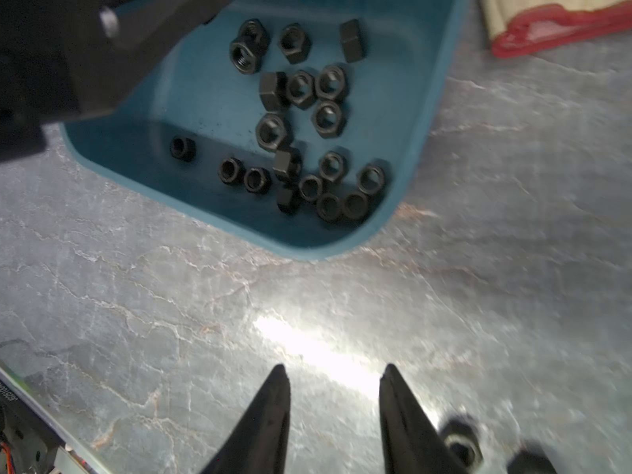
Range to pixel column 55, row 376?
28.9 centimetres from the camera.
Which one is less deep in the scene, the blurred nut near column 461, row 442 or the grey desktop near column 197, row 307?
It looks like the blurred nut is nearer.
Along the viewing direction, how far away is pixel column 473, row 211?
About 15.6 centimetres from the camera.
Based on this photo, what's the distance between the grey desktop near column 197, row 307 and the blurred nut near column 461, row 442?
That's roughly 20.5 centimetres.
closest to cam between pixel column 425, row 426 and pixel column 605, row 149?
Pixel column 425, row 426, by the look of it.
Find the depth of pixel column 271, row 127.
The camera is 19.6 centimetres from pixel column 271, row 127.
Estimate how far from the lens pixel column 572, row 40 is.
About 13.8 centimetres.
